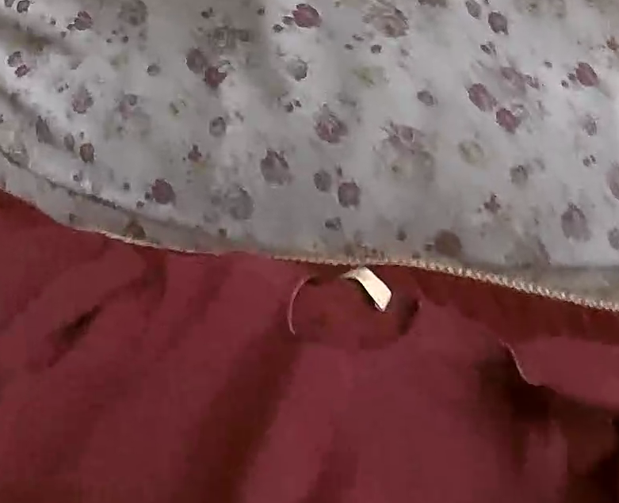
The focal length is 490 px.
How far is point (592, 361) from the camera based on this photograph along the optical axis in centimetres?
26.8

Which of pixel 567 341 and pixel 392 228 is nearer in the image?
pixel 567 341

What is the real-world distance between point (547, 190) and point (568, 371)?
0.587 feet

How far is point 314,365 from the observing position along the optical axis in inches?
10.30

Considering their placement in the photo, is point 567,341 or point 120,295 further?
point 120,295

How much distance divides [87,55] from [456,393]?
0.487 metres

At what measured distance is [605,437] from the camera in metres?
0.234

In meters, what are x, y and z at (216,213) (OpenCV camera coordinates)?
(-0.083, -0.036, 0.441)

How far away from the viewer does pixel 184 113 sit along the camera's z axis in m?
0.436

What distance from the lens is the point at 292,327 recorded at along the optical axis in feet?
1.003

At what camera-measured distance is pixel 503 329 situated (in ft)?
1.184

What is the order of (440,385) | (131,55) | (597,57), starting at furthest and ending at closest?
(131,55) → (597,57) → (440,385)

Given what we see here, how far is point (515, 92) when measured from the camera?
1.272ft

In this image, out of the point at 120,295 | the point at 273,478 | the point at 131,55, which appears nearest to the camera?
the point at 273,478

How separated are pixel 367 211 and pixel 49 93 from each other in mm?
364

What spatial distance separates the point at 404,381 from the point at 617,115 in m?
0.327

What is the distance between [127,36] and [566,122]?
42.6 cm

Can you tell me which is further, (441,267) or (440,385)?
(441,267)

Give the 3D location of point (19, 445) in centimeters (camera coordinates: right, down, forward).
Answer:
(-15.6, 9.8, 21.2)

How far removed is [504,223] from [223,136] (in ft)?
0.829

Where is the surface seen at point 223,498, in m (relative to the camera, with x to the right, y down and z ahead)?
(-0.037, 0.109, 0.193)

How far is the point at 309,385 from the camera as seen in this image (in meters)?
0.250

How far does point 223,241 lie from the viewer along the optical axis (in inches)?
17.65
